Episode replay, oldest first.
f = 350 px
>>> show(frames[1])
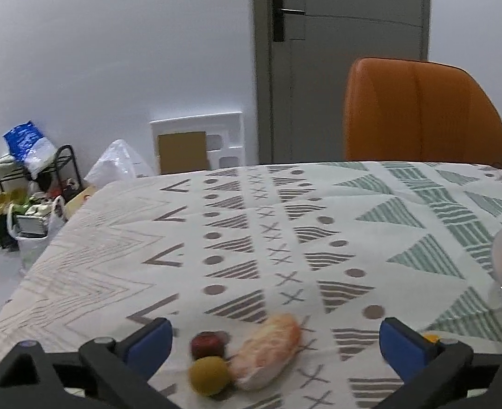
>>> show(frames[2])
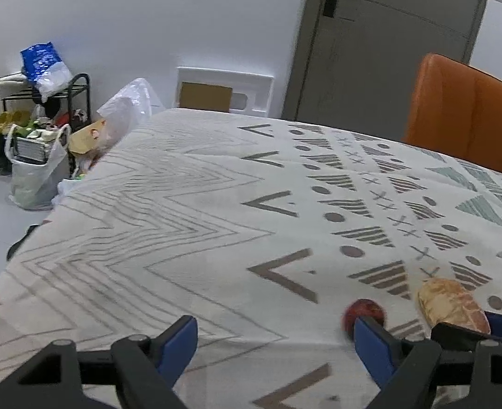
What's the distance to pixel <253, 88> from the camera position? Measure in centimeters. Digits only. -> 157.7
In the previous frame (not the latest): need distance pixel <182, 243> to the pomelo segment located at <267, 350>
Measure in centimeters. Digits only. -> 17.7
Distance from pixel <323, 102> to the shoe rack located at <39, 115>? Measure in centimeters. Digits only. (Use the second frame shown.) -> 141.7
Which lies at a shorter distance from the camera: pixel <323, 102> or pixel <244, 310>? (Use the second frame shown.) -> pixel <244, 310>
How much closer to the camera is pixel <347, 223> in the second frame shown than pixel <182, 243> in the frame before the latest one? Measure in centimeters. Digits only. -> 8.5
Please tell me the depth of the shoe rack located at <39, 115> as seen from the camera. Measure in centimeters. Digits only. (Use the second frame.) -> 145.5
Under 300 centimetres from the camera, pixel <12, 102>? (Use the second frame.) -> Yes.
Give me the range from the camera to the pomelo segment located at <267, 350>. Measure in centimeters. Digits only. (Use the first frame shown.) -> 21.2
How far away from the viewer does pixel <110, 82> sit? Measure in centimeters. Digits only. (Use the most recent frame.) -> 156.5
